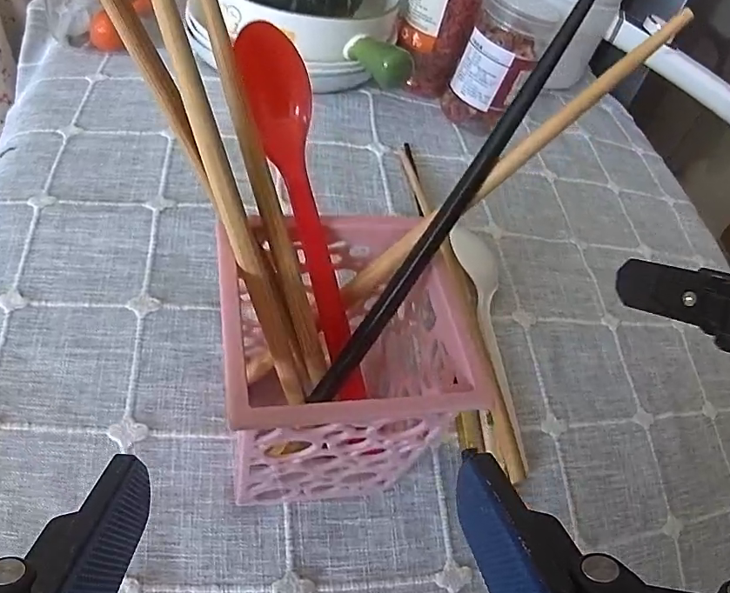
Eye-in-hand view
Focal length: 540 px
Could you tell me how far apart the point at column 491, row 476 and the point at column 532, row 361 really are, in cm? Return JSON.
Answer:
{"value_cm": 20.8}
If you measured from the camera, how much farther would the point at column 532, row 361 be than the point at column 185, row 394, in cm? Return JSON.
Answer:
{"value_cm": 6.2}
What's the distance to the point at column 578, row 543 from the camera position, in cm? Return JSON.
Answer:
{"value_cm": 23.4}
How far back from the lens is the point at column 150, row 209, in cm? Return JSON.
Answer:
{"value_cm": 29.2}
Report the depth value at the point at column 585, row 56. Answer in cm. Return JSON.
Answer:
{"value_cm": 47.9}
